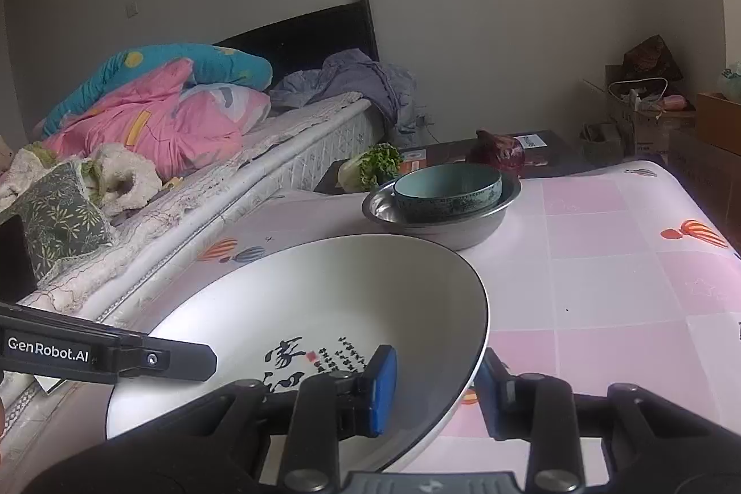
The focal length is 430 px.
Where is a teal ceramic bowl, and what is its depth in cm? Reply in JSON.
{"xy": [439, 202], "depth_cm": 40.9}
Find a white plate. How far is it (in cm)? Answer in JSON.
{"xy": [322, 302], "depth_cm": 21.0}
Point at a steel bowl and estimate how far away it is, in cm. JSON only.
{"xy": [458, 233], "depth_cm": 40.6}
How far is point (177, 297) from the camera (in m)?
0.435
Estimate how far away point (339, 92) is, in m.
1.492
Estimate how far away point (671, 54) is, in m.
1.456
